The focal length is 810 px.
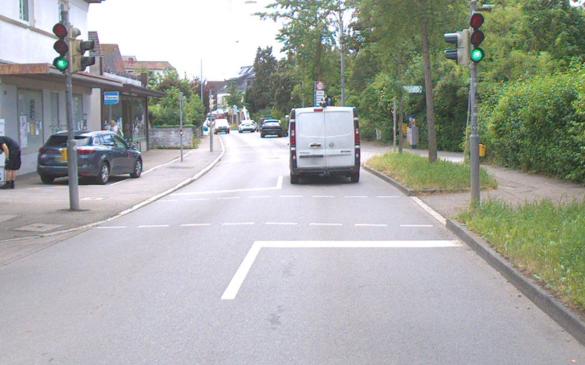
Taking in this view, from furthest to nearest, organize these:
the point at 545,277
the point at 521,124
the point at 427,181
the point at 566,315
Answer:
the point at 521,124
the point at 427,181
the point at 545,277
the point at 566,315

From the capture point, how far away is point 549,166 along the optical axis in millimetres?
20944

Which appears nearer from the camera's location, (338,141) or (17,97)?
(338,141)

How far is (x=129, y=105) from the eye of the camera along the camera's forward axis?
44.4 metres

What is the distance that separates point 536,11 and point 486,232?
37.2 m

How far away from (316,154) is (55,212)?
7.31m

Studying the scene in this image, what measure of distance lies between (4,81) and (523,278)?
18.7 metres

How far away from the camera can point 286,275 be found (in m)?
8.45

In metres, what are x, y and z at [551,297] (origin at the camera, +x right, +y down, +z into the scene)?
(2.22, 0.94, 6.85)

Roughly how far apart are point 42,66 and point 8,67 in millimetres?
918

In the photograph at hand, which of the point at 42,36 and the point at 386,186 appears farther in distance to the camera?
the point at 42,36

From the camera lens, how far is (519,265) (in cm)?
810

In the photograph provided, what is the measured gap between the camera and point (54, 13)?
28.4m

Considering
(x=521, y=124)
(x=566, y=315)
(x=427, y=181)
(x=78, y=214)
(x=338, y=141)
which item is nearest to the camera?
(x=566, y=315)

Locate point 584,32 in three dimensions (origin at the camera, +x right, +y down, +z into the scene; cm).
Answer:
(1653, -806, 4431)

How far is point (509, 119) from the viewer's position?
80.2 ft

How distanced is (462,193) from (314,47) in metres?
39.6

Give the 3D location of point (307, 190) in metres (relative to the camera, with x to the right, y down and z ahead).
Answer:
(0.36, 0.17, 18.95)

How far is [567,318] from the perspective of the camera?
20.5 ft

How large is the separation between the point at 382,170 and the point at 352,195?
683cm

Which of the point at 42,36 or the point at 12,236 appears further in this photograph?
the point at 42,36

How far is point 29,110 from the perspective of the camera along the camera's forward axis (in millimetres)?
25555

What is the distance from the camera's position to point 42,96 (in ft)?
88.2
